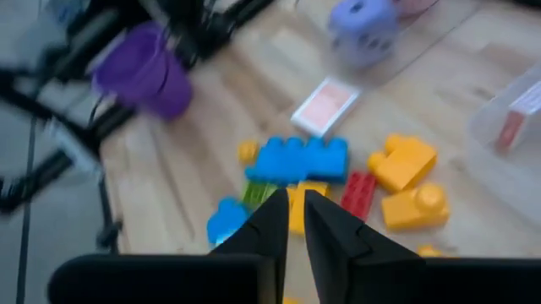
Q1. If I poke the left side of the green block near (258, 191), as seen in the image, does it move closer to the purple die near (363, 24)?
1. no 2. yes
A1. 2.

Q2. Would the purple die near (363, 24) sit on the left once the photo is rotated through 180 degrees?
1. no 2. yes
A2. 2.

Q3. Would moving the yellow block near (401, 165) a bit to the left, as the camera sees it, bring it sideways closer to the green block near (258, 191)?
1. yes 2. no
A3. 1.

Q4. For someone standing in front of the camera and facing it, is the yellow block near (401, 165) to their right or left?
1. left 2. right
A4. 1.

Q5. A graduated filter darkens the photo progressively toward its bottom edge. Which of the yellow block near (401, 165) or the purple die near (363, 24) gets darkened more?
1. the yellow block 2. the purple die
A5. 1.

